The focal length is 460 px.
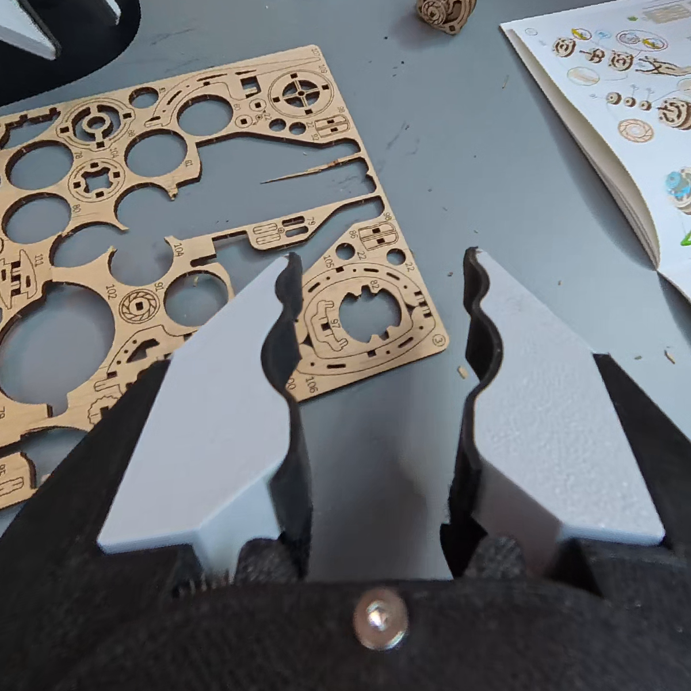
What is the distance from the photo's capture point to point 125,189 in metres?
0.20

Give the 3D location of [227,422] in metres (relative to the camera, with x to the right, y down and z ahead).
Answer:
(-0.019, 0.012, 0.083)

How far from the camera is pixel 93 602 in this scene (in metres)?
0.06

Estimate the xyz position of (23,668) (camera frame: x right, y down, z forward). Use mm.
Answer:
(-34, 34, 58)

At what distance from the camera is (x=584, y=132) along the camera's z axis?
190 millimetres

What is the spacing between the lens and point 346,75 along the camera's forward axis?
0.701ft

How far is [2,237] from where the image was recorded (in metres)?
0.19

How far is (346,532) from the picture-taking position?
0.15 meters

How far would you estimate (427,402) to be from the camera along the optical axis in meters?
0.16

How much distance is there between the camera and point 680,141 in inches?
6.84

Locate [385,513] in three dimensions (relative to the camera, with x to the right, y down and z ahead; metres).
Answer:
(0.015, 0.052, 0.155)

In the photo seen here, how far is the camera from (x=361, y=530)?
15.3 centimetres
